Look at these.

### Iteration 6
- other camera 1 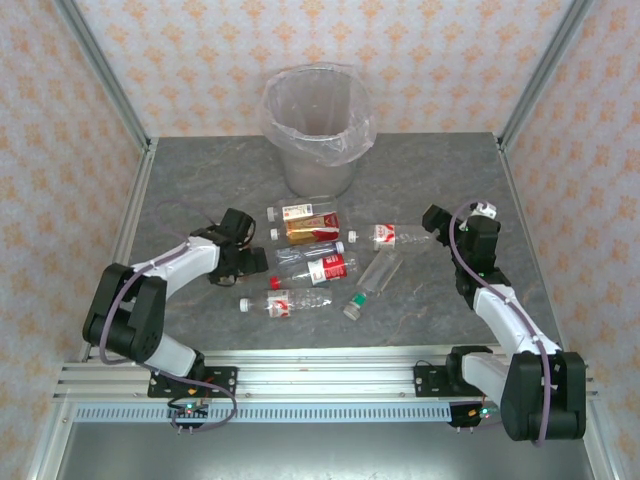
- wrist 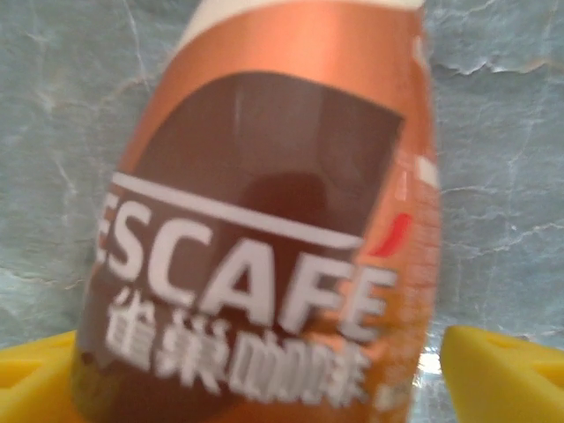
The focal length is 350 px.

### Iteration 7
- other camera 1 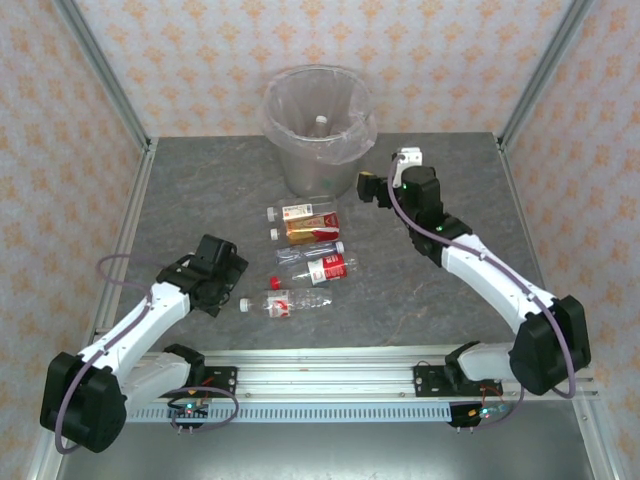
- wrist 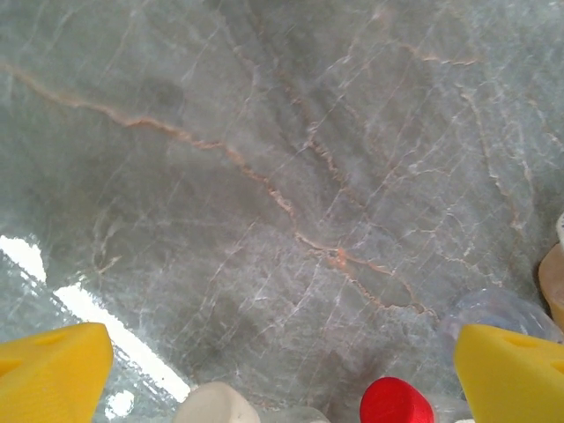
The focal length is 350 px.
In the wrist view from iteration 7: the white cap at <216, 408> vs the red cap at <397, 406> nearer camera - the white cap
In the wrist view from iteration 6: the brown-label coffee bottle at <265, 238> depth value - 5.6 cm
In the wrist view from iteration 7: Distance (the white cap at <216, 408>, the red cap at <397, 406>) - 8.9 cm
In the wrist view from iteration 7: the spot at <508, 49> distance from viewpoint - 16.9 cm
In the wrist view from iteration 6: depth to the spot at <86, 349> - 6.4 cm
